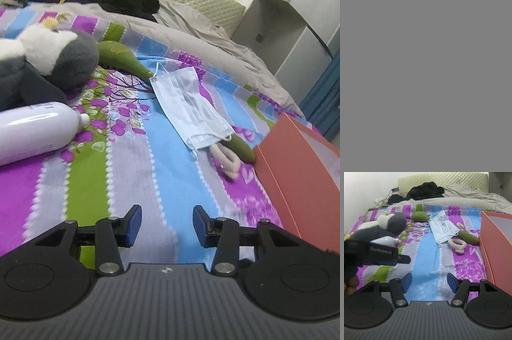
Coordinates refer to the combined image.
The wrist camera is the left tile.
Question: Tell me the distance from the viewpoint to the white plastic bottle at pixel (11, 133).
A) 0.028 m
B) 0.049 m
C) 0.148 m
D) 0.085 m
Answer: C) 0.148 m

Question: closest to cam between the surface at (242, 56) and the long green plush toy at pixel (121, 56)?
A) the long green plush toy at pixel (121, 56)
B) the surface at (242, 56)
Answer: A) the long green plush toy at pixel (121, 56)

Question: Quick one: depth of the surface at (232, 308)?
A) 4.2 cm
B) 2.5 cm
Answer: A) 4.2 cm

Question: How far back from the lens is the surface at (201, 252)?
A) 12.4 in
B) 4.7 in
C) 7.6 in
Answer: C) 7.6 in

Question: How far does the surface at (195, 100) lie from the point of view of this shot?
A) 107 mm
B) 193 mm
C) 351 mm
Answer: C) 351 mm

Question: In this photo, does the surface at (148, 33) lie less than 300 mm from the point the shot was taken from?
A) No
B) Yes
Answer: A) No

